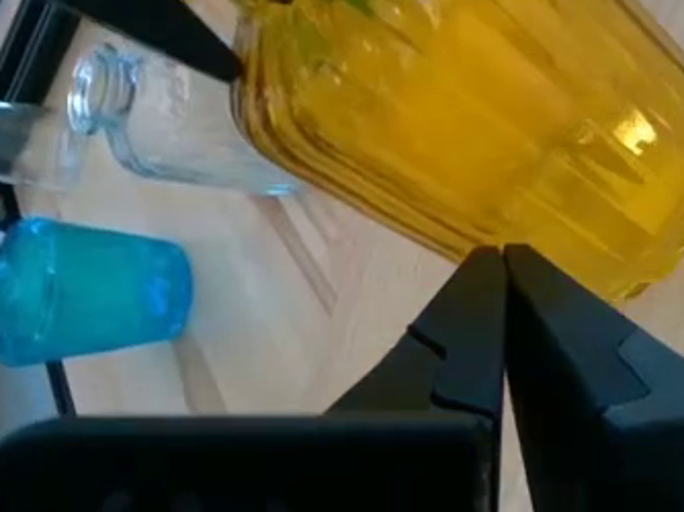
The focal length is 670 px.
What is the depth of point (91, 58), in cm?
25.2
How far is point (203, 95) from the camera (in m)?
0.25
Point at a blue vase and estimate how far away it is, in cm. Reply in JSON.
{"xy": [80, 291], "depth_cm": 30.8}
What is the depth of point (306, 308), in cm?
29.8
